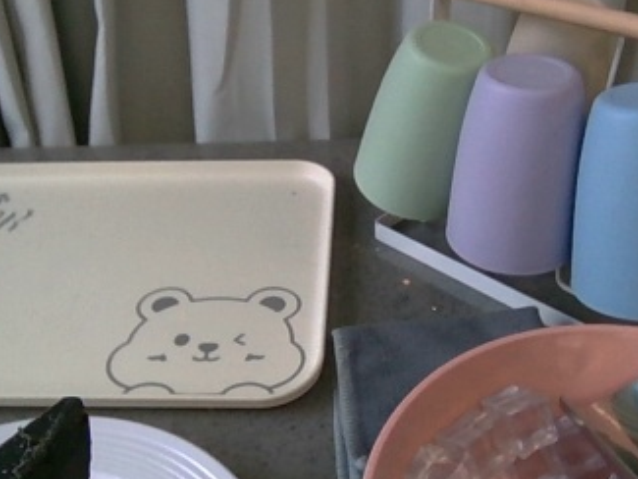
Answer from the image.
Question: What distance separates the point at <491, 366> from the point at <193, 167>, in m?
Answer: 0.407 m

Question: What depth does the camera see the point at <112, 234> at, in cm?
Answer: 58.0 cm

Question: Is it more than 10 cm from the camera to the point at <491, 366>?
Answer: yes

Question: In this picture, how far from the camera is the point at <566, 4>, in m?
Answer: 0.452 m

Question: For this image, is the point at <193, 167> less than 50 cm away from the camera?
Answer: no

